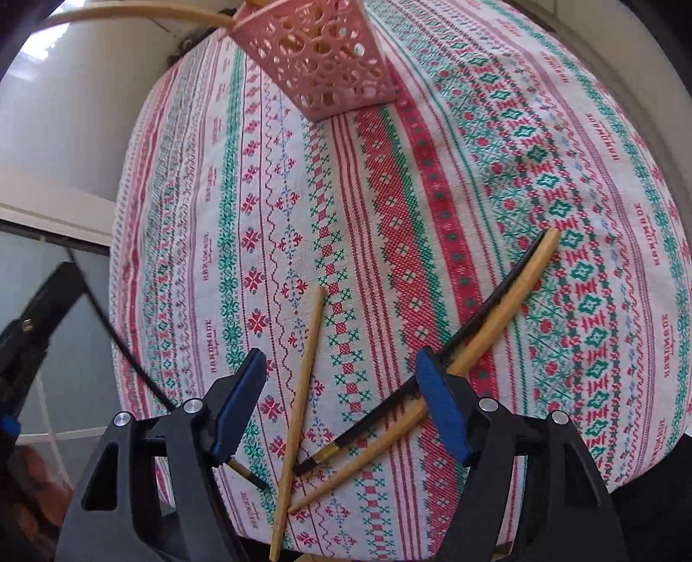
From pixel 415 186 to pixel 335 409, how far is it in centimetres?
13.0

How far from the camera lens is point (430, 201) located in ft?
0.433

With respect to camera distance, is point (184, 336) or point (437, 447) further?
point (184, 336)

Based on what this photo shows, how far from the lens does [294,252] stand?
158 mm

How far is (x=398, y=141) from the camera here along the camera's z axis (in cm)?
14.2

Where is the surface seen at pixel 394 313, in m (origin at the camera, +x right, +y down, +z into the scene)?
(0.027, 0.014, 0.132)

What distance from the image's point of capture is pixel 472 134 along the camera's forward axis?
12.6 cm

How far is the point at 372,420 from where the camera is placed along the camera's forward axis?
12.6cm

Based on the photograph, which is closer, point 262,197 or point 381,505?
point 381,505

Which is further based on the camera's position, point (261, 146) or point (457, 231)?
point (261, 146)

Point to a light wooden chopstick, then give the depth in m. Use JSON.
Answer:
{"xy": [301, 398], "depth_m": 0.142}

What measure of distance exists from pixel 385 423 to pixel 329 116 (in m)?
0.203

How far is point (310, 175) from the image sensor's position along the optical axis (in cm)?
16.4

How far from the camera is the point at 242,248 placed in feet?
0.574

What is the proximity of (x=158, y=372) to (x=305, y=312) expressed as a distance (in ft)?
0.573

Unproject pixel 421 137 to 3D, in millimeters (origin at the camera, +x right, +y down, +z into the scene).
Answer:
(48, -88, 136)

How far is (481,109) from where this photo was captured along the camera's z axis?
124 mm

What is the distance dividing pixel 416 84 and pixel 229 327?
21.5cm
